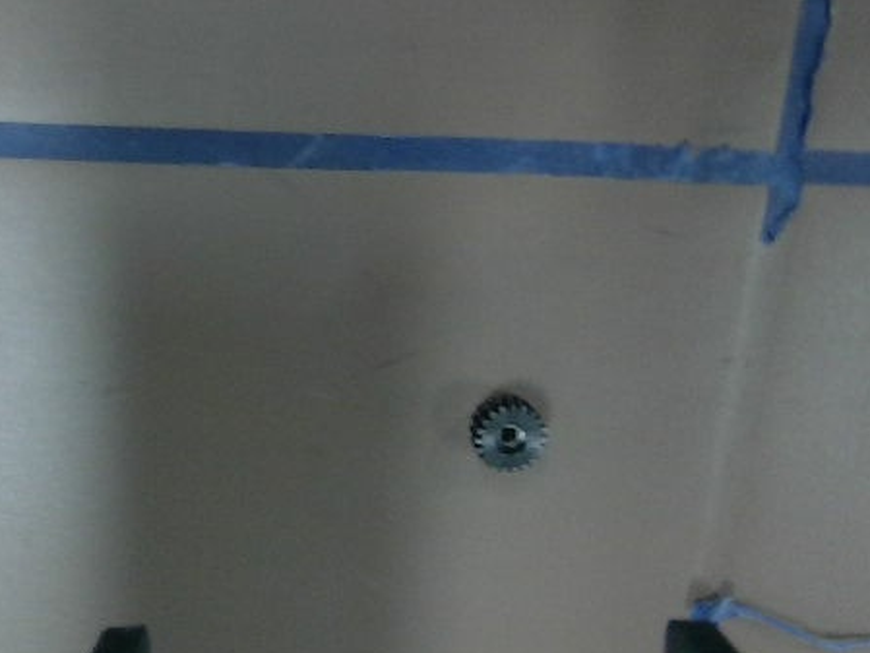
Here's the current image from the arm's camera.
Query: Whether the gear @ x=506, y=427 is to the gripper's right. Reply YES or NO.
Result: YES
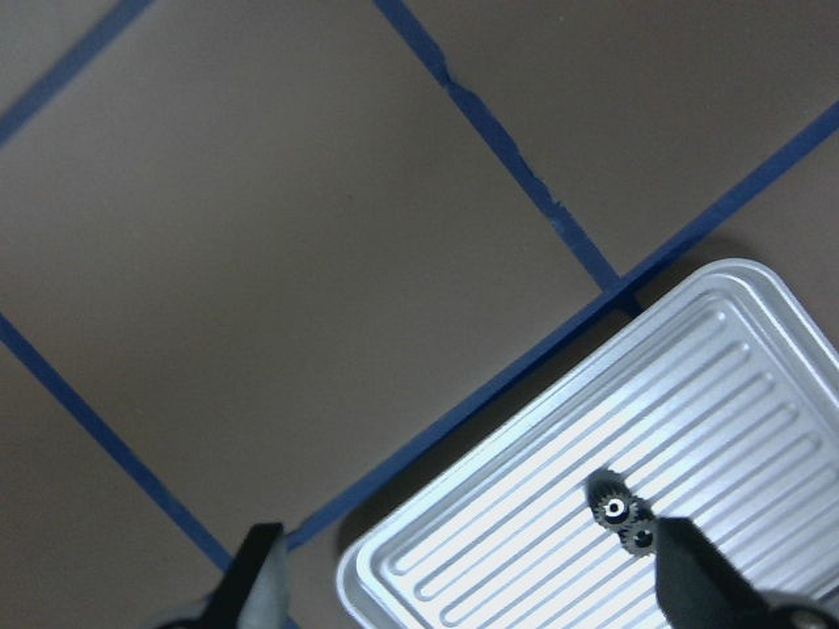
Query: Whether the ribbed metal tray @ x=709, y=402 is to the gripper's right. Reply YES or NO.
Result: YES
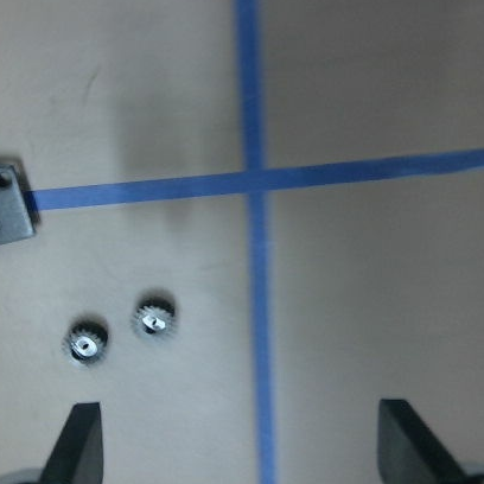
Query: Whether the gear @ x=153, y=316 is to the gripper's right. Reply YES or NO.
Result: NO
